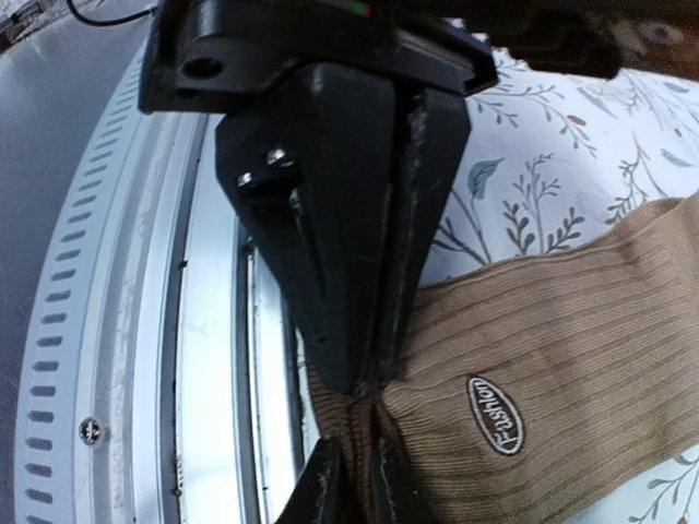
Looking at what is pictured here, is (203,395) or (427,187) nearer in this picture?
(427,187)

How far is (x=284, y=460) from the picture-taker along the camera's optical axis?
0.332 ft

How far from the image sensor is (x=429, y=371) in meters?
0.10

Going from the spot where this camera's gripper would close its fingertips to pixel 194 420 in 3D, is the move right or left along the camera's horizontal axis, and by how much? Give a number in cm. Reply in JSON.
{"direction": "left", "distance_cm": 5.3}

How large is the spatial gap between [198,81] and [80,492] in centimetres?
14.1

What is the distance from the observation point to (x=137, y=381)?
0.11 metres

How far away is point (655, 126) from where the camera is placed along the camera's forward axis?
16.5 centimetres

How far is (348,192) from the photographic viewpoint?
0.07m

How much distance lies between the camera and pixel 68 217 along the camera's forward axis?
0.16 meters

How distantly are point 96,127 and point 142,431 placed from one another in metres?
0.20

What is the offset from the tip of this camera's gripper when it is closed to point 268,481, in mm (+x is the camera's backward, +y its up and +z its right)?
(-5, -16, -27)

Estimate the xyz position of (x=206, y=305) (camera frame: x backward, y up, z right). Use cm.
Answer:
(-12.9, -1.7, -5.3)

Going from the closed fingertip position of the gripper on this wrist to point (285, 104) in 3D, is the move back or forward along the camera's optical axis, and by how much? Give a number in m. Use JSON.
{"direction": "back", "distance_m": 0.023}

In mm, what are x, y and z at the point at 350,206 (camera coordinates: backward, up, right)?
(-74, 10, 0)

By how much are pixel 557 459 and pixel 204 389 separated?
0.370 feet

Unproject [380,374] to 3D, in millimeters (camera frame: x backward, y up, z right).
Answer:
(-98, -32, 8)

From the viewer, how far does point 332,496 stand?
0.06 m

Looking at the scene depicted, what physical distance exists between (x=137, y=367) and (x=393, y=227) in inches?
4.08

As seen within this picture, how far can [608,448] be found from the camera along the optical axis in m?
0.09

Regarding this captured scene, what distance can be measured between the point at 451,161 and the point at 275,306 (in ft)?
0.25

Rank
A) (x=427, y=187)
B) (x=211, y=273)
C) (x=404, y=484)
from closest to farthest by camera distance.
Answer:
(x=404, y=484) < (x=427, y=187) < (x=211, y=273)

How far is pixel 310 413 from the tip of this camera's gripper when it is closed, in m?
0.02

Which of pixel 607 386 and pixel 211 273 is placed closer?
pixel 607 386

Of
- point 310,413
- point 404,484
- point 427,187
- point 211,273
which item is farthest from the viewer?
point 211,273

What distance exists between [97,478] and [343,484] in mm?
96

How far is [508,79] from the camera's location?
0.19m

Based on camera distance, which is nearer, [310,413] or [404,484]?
[404,484]
